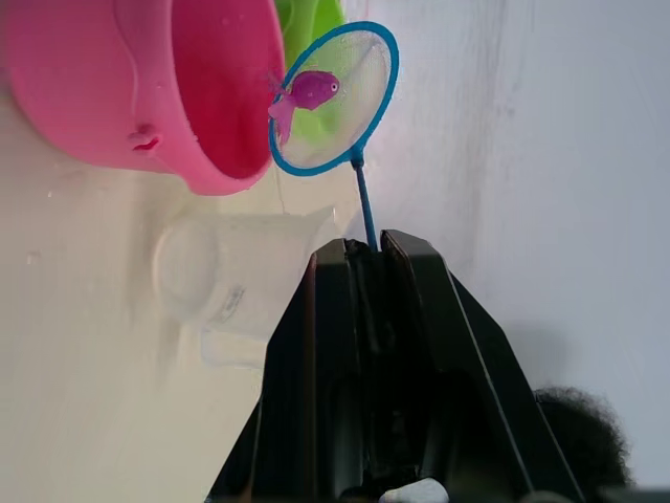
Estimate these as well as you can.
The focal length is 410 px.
Measure how far the surface at (39, 111) and the surface at (529, 37) are from each other.
=> ~704 mm
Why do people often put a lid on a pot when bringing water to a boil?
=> The lid traps heat, so the water boils sooner.
How far from the camera would you say the surface at (39, 111) is?
=> ~171 mm
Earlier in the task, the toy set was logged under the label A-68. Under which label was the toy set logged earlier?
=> The toy set was logged under the label A-68.
Find the depth of the pink fish at (310, 89).
=> ~180 mm
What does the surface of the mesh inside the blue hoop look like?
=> It is thin and see-through, with a whitish look.
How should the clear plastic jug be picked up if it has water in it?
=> Hold it firmly by the handle and keep it upright so nothing spills.
How far does the pink fish at (310, 89) sit from the surface at (99, 41)?
=> ~81 mm
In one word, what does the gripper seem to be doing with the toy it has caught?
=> Scooping
